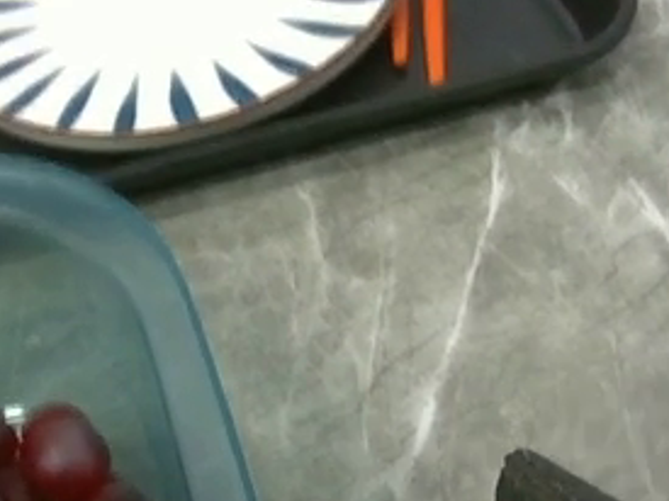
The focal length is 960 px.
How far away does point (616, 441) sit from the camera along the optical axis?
0.902ft

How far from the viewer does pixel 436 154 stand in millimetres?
350

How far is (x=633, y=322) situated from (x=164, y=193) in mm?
166

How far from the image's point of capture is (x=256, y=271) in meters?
0.322

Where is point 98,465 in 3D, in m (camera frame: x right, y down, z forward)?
(-0.058, 0.053, 0.228)

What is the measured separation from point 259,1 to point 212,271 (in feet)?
0.434

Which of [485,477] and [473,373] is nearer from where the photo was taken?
[485,477]

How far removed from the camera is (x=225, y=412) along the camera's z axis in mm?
200

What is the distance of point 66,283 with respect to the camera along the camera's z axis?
12.72 inches

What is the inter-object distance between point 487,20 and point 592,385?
168mm

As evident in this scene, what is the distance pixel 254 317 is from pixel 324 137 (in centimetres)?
7.6

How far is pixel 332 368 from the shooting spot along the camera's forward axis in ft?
0.970

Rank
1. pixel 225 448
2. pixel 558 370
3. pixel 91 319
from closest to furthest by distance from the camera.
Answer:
pixel 225 448 < pixel 558 370 < pixel 91 319

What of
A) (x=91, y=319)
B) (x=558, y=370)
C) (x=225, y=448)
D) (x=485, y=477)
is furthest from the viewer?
(x=91, y=319)

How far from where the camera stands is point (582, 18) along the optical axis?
382 millimetres

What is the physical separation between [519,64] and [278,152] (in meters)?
0.089

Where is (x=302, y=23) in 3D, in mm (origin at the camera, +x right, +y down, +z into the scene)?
(-13, -88, 386)

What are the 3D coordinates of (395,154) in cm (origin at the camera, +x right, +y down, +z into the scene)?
(2.1, -3.3, 35.1)

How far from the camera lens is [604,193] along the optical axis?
33.4 centimetres

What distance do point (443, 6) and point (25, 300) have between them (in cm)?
20.0

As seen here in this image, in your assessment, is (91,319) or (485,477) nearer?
(485,477)

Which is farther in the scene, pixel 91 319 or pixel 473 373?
pixel 91 319

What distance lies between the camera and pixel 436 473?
27.1 cm
